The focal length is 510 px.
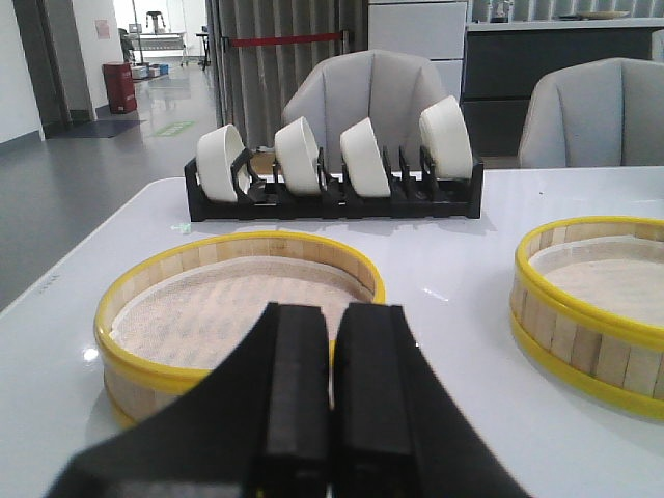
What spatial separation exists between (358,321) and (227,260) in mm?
410

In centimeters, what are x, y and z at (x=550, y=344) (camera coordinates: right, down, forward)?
(16.6, 9.1, 39.2)

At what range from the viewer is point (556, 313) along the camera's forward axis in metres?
0.38

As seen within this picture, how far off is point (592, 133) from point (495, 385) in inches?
32.27

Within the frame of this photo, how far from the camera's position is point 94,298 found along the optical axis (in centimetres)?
52.8

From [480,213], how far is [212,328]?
437 millimetres

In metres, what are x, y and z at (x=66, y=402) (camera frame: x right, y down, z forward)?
(-0.200, 0.132, 0.385)

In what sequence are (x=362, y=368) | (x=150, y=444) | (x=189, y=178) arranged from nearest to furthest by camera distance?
(x=150, y=444) → (x=362, y=368) → (x=189, y=178)

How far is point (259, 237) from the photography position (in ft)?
1.66

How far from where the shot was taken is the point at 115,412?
37.1cm

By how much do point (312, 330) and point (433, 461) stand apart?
0.04m

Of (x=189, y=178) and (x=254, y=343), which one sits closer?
(x=254, y=343)

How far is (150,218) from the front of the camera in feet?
2.41

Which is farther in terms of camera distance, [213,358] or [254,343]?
[213,358]

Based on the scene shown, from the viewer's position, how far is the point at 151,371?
325mm

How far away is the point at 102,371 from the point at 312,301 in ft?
0.60

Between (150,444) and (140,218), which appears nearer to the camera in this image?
(150,444)

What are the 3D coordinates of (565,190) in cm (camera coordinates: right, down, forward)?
(36.3, -5.5, 79.7)

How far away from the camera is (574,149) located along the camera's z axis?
102.9 centimetres

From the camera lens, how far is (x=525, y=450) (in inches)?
12.93

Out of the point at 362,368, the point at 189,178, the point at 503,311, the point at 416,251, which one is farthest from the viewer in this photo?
the point at 189,178

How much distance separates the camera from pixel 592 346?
0.36 m

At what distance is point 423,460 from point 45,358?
1.494ft
